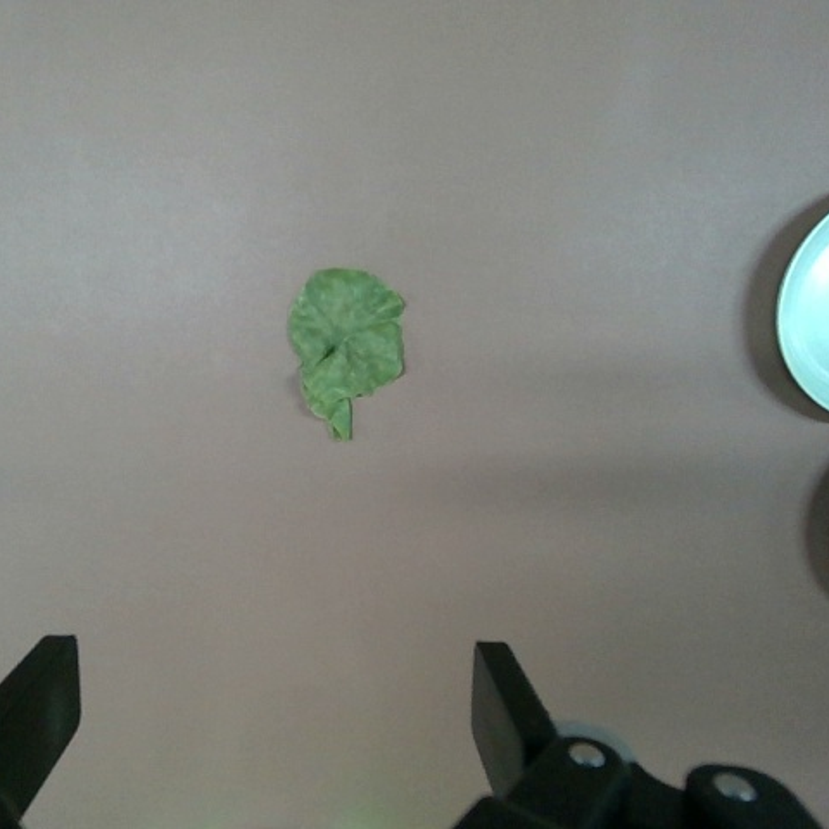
<question>Lateral shift needed to align the end effector with the lettuce (cm)?</question>
<answer>Probably 3.2 centimeters right.</answer>
<question>How far away does the lettuce sit from the point where this was shot (cm)?</question>
<answer>Maybe 57.9 centimeters.</answer>
<question>gripper cam: up or down to line up with the lettuce?</question>
<answer>Direction: up.</answer>
